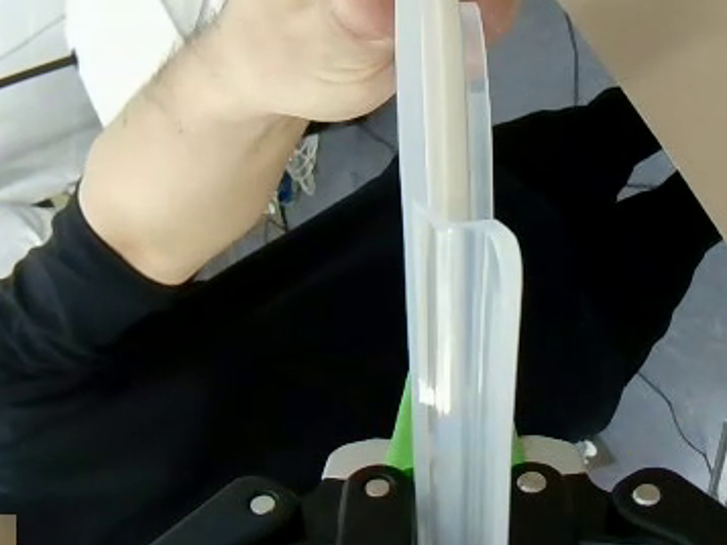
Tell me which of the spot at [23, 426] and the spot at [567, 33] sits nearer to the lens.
spot at [23, 426]

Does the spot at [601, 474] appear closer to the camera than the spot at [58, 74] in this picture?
yes

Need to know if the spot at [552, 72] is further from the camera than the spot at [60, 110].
no

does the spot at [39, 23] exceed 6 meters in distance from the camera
no

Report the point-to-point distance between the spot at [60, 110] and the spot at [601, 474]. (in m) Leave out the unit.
2.5

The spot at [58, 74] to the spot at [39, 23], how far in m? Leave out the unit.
0.3

